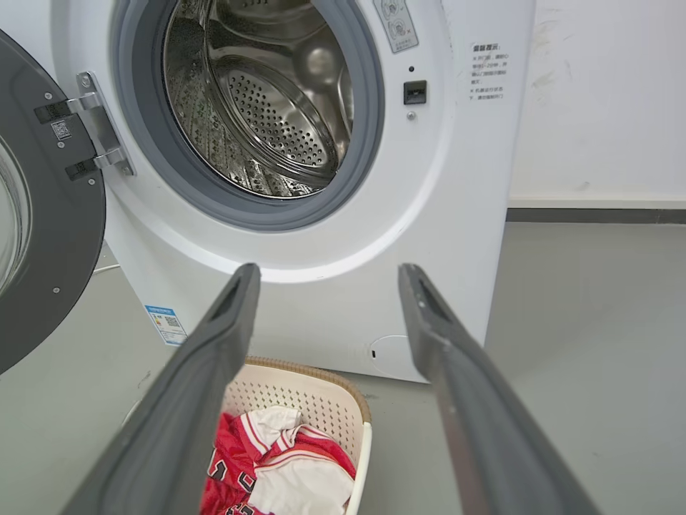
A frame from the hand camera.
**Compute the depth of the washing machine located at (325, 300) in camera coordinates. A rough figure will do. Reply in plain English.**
The washing machine located at (325, 300) is at a depth of 54 cm.

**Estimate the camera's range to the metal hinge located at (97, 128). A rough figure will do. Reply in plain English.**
The distance from the camera to the metal hinge located at (97, 128) is 45 cm.

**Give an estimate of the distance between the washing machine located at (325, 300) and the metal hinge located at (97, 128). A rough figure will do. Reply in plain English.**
The straight-line distance between the washing machine located at (325, 300) and the metal hinge located at (97, 128) is 39 cm.

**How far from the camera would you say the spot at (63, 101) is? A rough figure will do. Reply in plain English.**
Along the camera's viewing axis, the spot at (63, 101) is 41 cm out.

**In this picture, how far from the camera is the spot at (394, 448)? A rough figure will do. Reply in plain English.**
From the lens, the spot at (394, 448) is about 55 cm away.

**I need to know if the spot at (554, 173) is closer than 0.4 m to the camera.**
no

